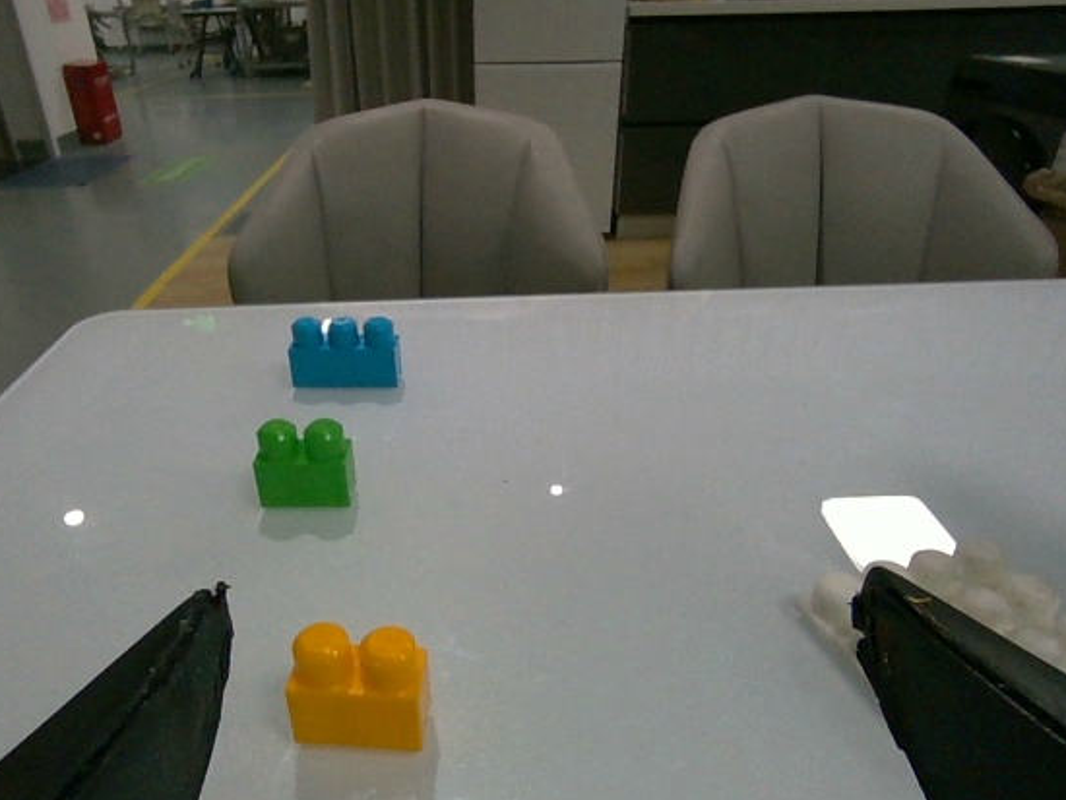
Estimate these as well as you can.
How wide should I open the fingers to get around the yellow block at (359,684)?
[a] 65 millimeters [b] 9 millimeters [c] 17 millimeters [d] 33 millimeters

[a] 65 millimeters

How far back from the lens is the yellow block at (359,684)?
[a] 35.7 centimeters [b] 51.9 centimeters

[a] 35.7 centimeters

